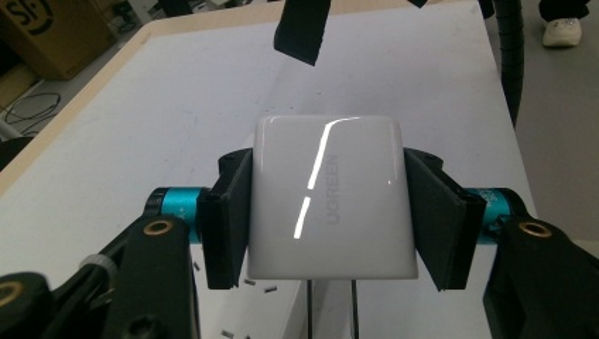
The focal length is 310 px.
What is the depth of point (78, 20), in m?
2.124
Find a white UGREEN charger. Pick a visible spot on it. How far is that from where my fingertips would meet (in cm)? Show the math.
Where the fingertips would meet: pixel (325, 189), depth ≈ 11.4 cm
White UGREEN charger: pixel (331, 223), depth ≈ 7.7 cm
Ahead = object depth - fingertip depth = 7.7 - 11.4 = -3.7 cm
Right of the fingertips ≈ -0.2 cm
Down from the fingertips ≈ 0.6 cm
Straight-line distance = sqrt(ahead^2 + right^2 + down^2) = sqrt((-3.7)^2 + (-0.2)^2 + 0.6^2) = 3.8 cm
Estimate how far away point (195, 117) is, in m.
0.348
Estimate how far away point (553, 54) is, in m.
1.115
